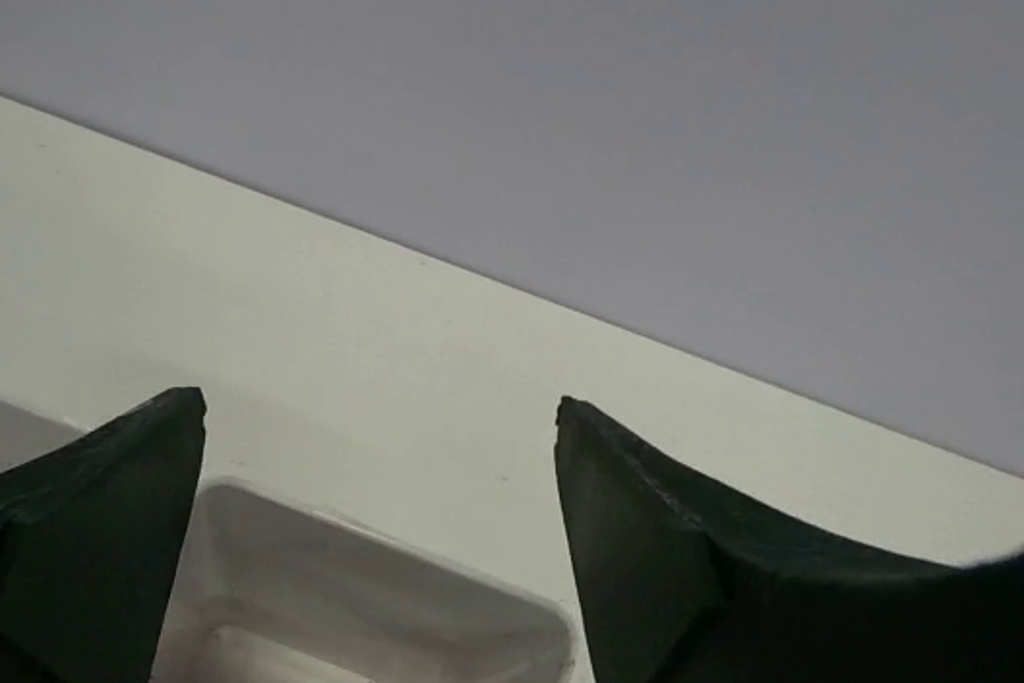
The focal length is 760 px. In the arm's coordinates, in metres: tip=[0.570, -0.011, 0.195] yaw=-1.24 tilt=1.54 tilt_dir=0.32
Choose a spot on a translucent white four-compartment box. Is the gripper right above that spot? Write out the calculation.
Translucent white four-compartment box: pixel (299, 604)
Where the gripper would land: (288, 639)
Offset right in the picture ≈ -0.003 m
Offset up in the picture ≈ -0.008 m (as if seen from straight overhead; perspective puts the point's pixel above the landing spot)
Picture right, in the arm's axes = (cos(yaw), sin(yaw)) = (cos(-1.24), sin(-1.24)) = (0.325, -0.946)
Picture up, in the arm's axes = (-sin(yaw), cos(yaw)) = (0.946, 0.325)
Move = offset right · picture right + offset up · picture up = -0.003 · (0.325, -0.946) + (-0.008) · (0.946, 0.325) = (-0.009, 0.000) m
Target = tip + move = (0.570, -0.011) + (-0.009, 0.000) = (0.561, -0.011) m
Distance to move = √((-0.009)² + 0.000²) = 0.009 m
Lined up (within 0.02 m)? 0.009 < 0.02, so yes
